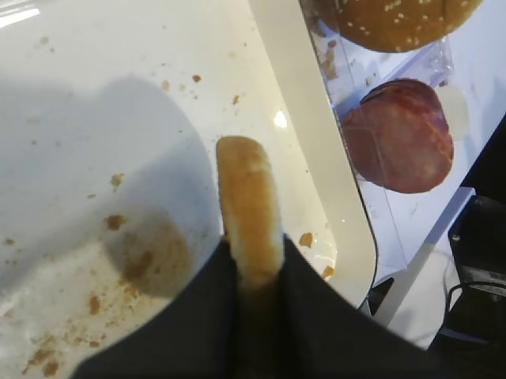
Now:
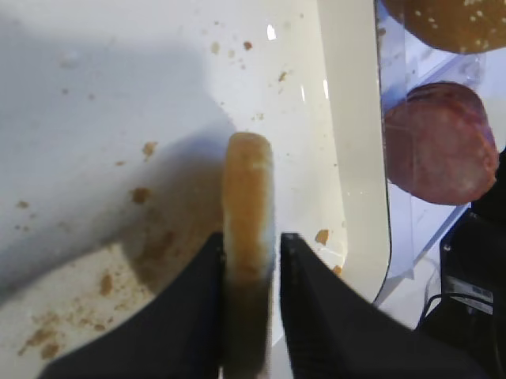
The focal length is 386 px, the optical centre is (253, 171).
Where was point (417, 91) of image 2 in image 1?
[372, 92]
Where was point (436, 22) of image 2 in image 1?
[367, 29]
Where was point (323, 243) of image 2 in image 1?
[309, 246]
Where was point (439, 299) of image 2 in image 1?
[459, 290]
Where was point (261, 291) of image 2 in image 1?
moved
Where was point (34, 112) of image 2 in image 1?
[8, 163]
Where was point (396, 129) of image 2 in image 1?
[357, 130]
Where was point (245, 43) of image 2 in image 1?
[194, 77]
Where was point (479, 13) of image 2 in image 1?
[400, 15]
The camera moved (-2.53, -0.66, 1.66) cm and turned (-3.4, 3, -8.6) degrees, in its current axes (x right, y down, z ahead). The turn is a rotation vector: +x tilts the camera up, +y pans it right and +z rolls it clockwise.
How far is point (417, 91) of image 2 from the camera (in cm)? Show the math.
Match in image 1: (372, 92)
Lens distortion: small
Without the rotation = (372, 92) rotated by (3.4, -3, 8.6) degrees = (364, 87)
Parallax in x = 364 - 417 = -53 px
Pixels from centre = 364 - 253 = 111 px
Depth = (focal length * move right - pixels from centre * move ahead) / parallax = (386 * (-2.53) - 111 * 1.66) / (-53) = (-976.58 - 184.26) / (-53) = -1160.84 / (-53) = 21.9 cm
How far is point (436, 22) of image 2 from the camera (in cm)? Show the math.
Match in image 1: (367, 29)
Lens distortion: small
Without the rotation = (367, 29) rotated by (3.4, -3, 8.6) degrees = (369, 22)
Parallax in x = 369 - 436 = -67 px
Pixels from centre = 369 - 253 = 116 px
Depth = (focal length * move right - pixels from centre * move ahead) / parallax = (386 * (-2.53) - 116 * 1.66) / (-67) = (-976.58 - 192.56) / (-67) = -1169.14 / (-67) = 17.4 cm
